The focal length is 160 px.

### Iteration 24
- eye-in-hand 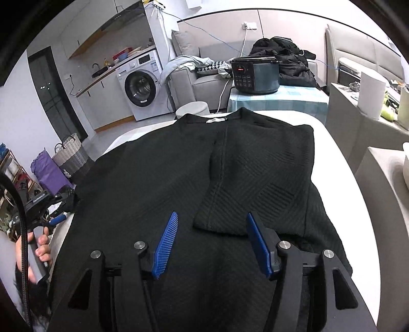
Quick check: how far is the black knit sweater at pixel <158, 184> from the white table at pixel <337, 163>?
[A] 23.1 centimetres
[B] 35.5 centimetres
B
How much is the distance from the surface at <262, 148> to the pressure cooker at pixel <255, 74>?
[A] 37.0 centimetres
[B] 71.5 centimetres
B

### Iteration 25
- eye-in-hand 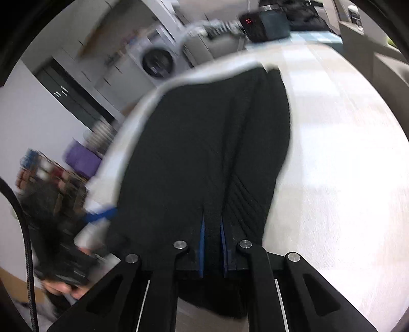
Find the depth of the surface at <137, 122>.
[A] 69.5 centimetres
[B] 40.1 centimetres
B
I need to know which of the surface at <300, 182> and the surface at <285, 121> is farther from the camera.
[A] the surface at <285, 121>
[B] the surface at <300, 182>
A
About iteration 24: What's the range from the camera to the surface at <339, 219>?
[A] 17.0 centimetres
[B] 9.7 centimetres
A
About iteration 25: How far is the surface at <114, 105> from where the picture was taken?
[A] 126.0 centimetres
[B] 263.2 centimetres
B
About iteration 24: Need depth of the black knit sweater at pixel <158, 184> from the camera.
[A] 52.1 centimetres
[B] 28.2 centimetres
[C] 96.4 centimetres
B
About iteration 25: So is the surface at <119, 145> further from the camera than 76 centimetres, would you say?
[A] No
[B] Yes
A
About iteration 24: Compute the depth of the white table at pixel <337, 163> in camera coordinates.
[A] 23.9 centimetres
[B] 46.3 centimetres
A
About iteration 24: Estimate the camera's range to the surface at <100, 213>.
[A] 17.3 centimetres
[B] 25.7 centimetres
B
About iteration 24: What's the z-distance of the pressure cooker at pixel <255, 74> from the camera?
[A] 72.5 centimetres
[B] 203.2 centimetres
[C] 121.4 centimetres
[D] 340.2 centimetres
A
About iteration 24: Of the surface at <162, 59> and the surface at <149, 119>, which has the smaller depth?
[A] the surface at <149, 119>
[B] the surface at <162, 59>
B
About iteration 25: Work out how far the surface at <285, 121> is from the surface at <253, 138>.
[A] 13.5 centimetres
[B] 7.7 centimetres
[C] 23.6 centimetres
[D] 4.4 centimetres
D
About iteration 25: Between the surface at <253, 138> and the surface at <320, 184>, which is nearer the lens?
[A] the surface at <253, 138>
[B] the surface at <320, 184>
B
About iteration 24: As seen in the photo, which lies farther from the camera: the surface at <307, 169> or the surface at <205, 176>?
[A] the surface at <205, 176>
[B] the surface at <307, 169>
A
